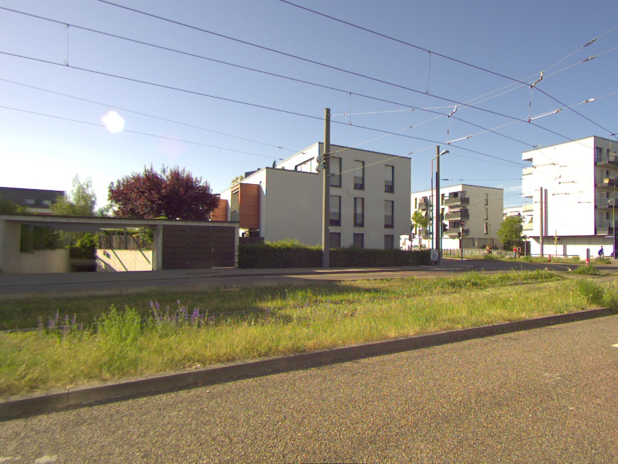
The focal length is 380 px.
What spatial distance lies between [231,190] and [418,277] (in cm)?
1871

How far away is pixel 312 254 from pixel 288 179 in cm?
631

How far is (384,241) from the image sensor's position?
32392mm

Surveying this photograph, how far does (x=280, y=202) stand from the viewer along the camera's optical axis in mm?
27648

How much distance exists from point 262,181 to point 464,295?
63.9ft

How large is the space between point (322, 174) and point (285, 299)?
1593cm

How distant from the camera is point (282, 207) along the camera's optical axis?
27729 mm

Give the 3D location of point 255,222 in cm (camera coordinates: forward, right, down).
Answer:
(2804, -383, -66)

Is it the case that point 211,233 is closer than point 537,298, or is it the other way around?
point 537,298

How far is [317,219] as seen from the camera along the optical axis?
29.1m

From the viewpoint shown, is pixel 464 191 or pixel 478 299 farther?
pixel 464 191

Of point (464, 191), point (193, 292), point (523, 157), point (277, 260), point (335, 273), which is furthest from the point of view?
point (464, 191)

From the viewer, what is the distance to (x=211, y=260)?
21774 millimetres

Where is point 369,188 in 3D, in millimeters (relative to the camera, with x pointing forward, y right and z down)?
(31456, 5082, -3492)

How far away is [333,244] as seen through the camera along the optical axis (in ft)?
98.1

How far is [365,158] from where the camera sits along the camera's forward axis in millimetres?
31404

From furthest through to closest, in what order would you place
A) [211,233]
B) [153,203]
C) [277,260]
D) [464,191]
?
[464,191], [153,203], [277,260], [211,233]

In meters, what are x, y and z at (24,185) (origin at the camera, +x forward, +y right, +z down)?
(64.01, -45.44, -7.17)

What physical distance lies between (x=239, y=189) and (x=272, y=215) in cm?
302

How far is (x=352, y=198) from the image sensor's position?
30899 millimetres

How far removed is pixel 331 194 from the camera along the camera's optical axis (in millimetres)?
29964

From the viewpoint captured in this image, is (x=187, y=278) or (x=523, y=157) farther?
(x=523, y=157)

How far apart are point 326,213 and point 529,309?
22.7 m
